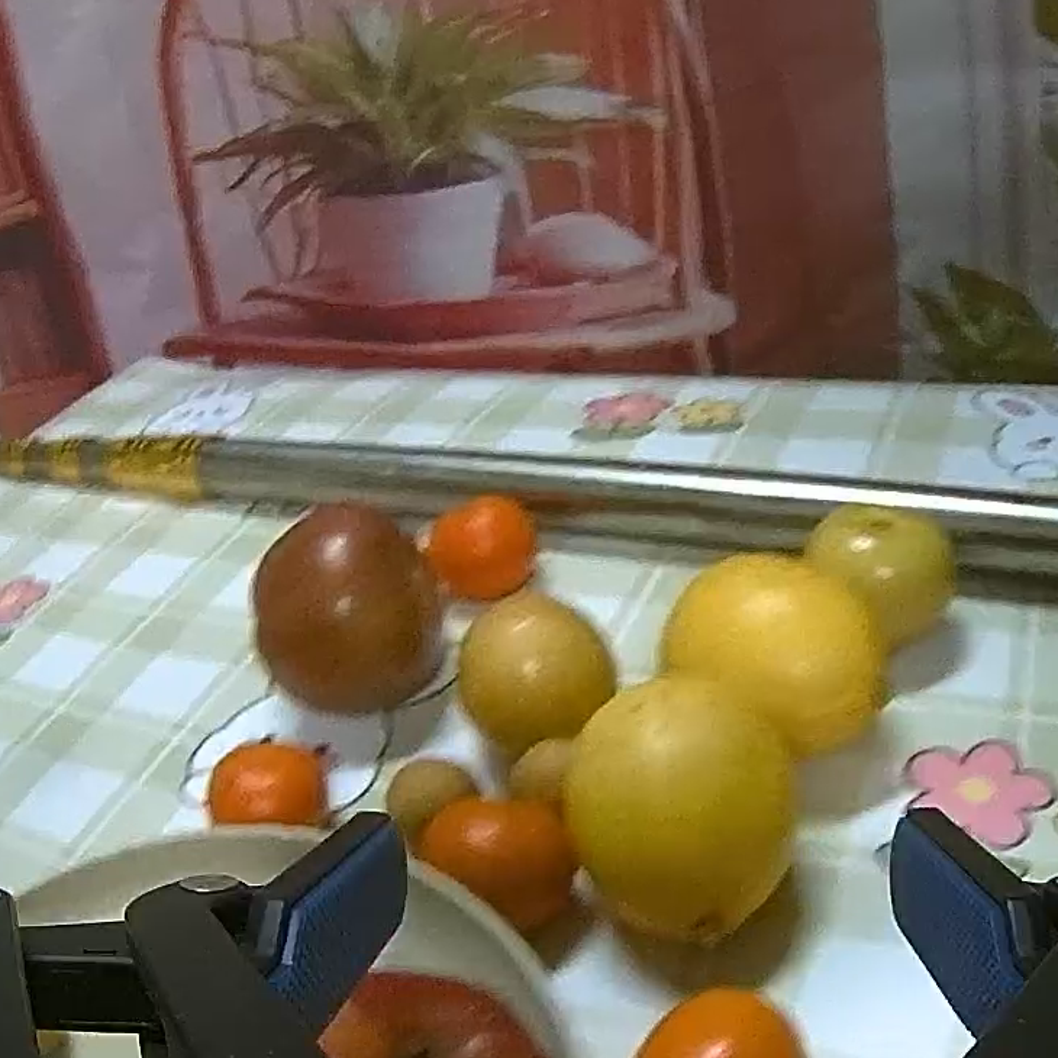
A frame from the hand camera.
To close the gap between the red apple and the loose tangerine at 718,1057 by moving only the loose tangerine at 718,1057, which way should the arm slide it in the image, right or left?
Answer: left
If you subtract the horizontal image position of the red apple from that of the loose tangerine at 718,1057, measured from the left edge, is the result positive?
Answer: yes
